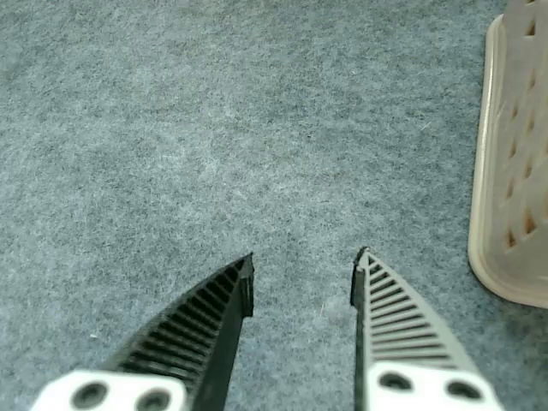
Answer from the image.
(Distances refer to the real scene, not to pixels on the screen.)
Input: Between the spot at column 386, row 55 and the spot at column 473, row 356, what's the distance?
Output: 0.143 meters
Input: So how far away from us is the spot at column 473, row 356 in this picture?
Output: 0.140 meters
Input: closer one? the spot at column 386, row 55 / the spot at column 78, row 99
Output: the spot at column 386, row 55
Input: So how far away from us is the spot at column 520, row 172 in this picture?
Output: 0.131 meters
Input: Give the depth of the spot at column 248, row 44 relative to the camera.
Output: 0.218 meters
